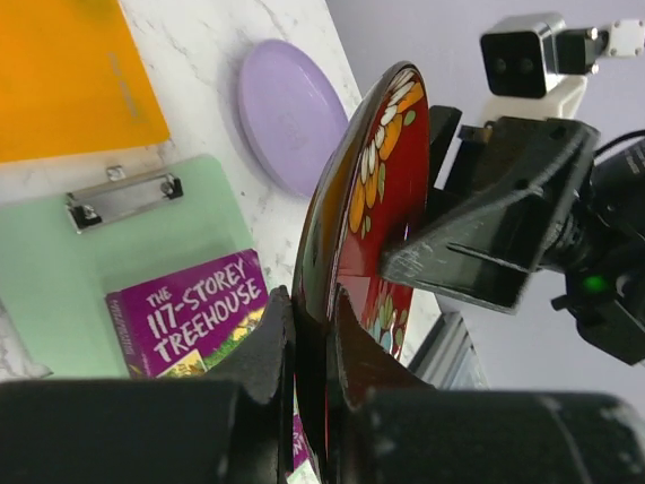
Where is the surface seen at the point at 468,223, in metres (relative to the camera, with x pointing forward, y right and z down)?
(0.211, 0.069, -0.009)

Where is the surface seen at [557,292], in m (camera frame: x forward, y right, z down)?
(0.737, 0.392, 0.084)

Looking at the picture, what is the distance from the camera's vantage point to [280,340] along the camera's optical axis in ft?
0.312

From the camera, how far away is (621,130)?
62.1cm

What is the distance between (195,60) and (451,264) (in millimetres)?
347

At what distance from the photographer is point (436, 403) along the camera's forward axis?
0.033 m

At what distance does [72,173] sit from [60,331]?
112mm

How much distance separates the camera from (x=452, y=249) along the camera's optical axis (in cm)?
21.2

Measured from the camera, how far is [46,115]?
0.301 metres

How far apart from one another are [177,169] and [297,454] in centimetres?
35.3

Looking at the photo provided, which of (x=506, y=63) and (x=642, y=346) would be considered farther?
(x=642, y=346)

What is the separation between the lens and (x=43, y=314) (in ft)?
0.902

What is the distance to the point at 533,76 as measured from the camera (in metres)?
0.255

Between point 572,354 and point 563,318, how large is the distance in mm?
69

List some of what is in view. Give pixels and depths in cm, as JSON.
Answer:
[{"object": "plate", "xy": [368, 196], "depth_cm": 17.2}]

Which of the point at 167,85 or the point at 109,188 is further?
the point at 167,85

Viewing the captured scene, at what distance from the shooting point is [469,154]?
0.283 meters

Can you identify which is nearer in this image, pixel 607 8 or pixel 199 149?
pixel 199 149
